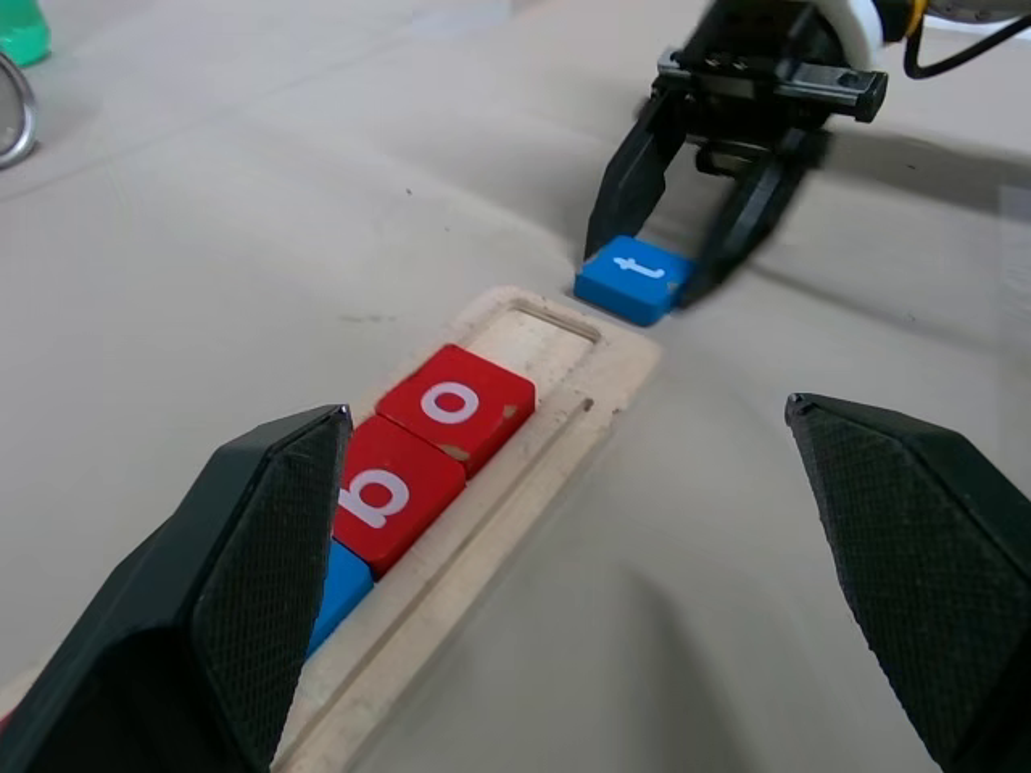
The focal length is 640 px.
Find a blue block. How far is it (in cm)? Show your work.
Pixel: (635, 281)
Endpoints: (589, 259), (675, 297)
Apparent size = sqrt((675 - 589)^2 + (297 - 259)^2) = 94 px
Real size: about 3.2 cm
Depth = focal length * real size / apparent size = 640 * 3.2 / 94 = 21.8 cm
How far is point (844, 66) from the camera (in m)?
0.222
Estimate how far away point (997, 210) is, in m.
0.256
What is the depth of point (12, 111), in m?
0.286
